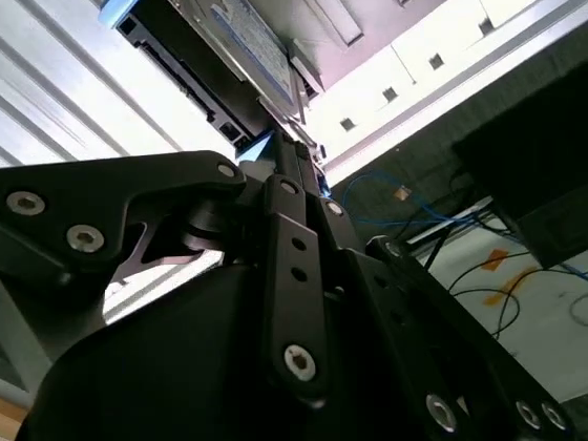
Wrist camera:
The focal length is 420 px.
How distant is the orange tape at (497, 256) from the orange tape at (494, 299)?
22.4 centimeters.
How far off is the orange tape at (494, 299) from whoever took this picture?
147.8 centimeters.
